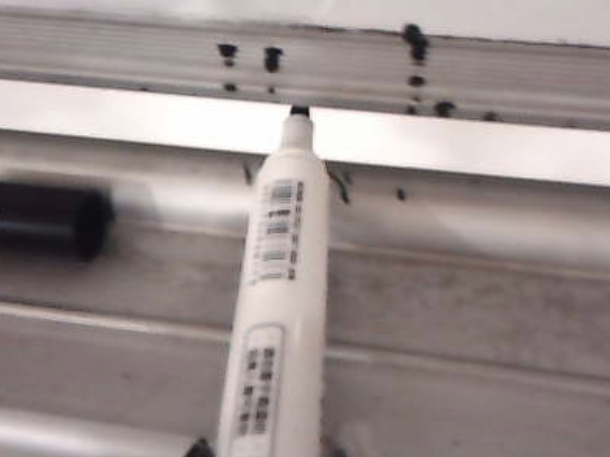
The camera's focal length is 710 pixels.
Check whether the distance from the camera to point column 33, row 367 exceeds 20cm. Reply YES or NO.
NO.
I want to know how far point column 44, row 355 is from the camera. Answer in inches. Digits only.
5.5
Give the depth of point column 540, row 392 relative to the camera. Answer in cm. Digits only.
12.9
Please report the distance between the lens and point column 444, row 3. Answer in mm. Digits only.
133
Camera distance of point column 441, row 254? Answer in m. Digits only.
0.150
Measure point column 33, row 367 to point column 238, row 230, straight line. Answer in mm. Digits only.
48
